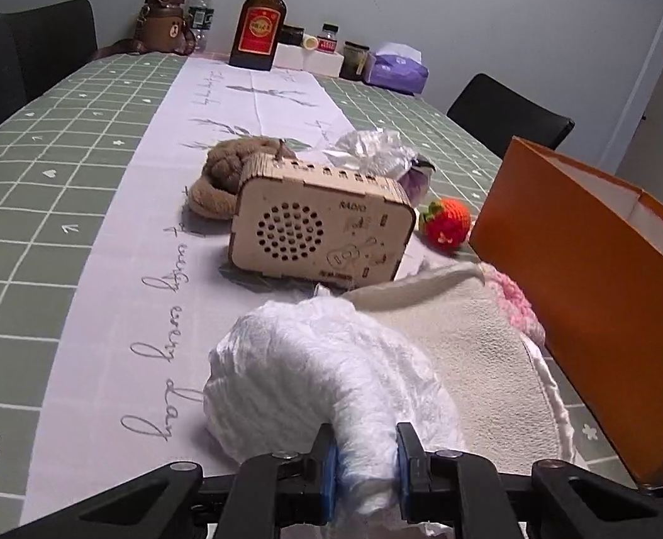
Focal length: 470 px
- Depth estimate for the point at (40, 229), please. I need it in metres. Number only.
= 0.299
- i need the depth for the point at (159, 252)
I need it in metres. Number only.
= 0.310
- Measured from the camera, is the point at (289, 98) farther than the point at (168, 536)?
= Yes
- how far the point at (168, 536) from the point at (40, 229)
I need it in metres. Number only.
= 0.307
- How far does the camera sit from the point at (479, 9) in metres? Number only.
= 1.125
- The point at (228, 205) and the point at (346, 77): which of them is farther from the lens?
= point at (346, 77)
